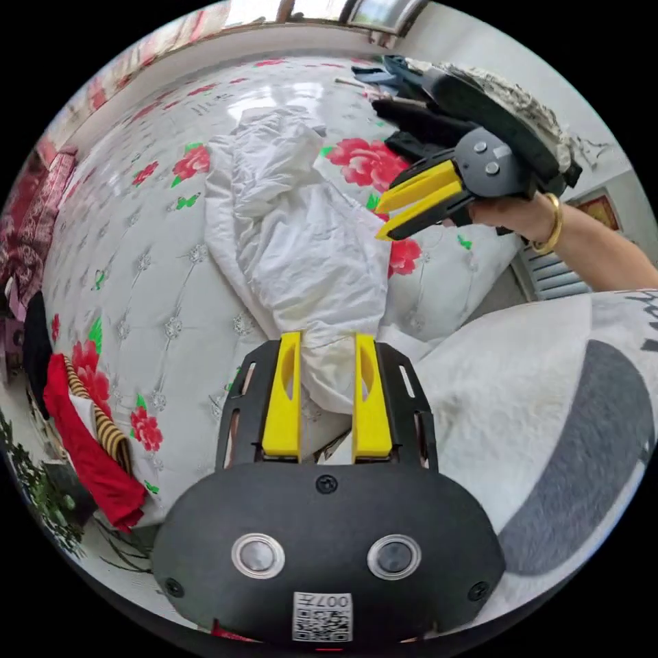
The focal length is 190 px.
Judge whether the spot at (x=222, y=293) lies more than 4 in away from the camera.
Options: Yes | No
Yes
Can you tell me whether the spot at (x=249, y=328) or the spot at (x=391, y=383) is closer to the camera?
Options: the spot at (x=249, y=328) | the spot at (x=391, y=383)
the spot at (x=391, y=383)
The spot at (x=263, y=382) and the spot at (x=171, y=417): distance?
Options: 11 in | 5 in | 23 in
11 in
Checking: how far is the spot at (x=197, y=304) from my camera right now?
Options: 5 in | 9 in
9 in
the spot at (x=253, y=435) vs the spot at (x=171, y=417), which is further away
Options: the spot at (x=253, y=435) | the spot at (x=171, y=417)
the spot at (x=171, y=417)
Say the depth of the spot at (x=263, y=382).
3 in
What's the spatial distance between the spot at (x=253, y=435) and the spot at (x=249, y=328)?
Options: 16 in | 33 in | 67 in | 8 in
8 in
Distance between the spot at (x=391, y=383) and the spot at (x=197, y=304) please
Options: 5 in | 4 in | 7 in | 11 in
11 in
